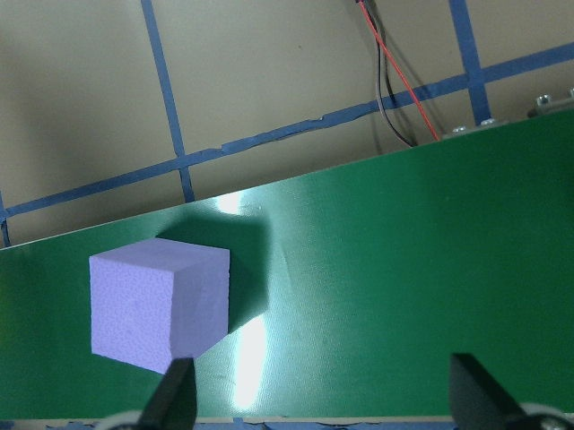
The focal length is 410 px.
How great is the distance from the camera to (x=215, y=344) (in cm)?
28.2

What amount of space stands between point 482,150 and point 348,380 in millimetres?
151

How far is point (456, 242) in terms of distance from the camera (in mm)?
221

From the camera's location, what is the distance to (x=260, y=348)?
0.27 meters

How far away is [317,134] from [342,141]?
0.02 meters

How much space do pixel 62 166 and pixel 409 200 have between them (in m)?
0.35

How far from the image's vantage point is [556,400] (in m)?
0.21

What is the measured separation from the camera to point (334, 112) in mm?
310

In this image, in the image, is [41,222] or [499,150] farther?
[41,222]

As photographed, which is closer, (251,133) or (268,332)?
(268,332)

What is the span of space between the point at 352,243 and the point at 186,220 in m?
0.12

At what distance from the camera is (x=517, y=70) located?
0.26 m

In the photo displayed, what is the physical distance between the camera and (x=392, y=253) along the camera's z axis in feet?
0.77

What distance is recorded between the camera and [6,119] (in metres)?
0.43

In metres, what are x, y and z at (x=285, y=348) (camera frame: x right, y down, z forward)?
(-0.003, 0.085, 0.263)

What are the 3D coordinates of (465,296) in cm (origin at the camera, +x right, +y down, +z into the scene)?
(9.4, 4.4, 22.2)

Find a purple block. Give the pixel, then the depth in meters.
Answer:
(156, 305), 0.231 meters

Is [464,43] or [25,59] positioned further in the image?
[25,59]
